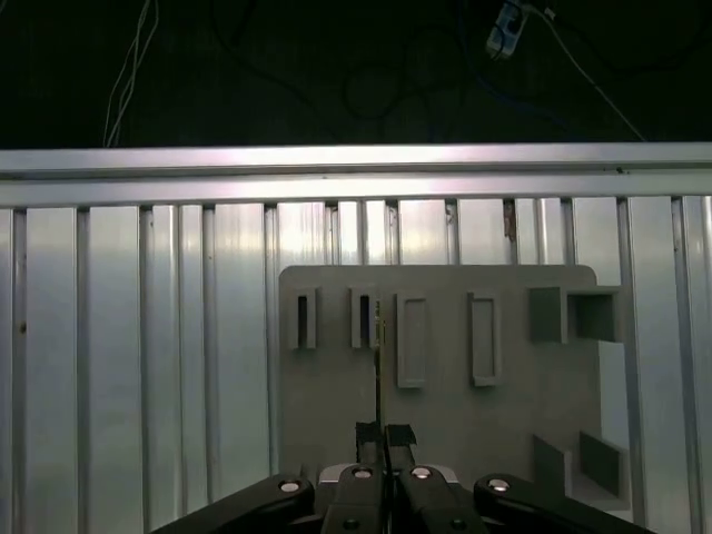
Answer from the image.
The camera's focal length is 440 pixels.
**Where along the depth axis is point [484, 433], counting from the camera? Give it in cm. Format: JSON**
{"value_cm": 28.0}

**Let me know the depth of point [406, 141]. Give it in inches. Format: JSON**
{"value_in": 44.8}

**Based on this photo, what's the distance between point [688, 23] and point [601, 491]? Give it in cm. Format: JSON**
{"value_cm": 148.5}

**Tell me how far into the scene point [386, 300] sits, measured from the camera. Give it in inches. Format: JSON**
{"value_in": 11.0}

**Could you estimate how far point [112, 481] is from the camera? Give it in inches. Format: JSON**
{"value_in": 10.7}

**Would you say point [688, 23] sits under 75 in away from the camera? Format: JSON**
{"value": true}

